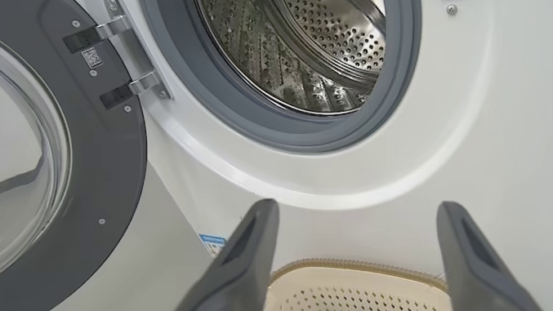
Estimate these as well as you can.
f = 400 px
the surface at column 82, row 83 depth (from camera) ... 48 centimetres
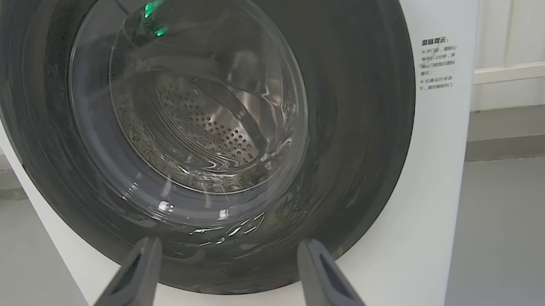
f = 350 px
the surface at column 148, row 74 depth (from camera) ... 42 centimetres
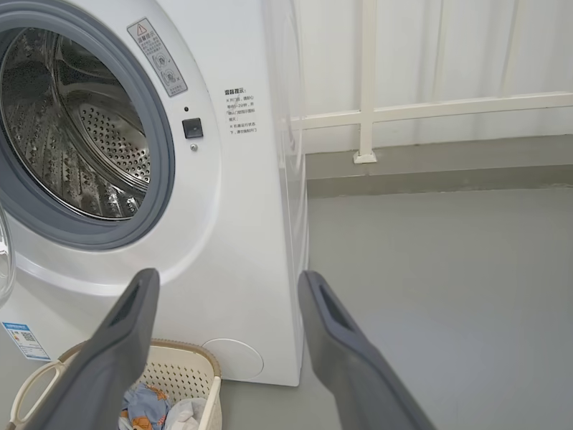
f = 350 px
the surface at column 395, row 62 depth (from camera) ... 114 centimetres
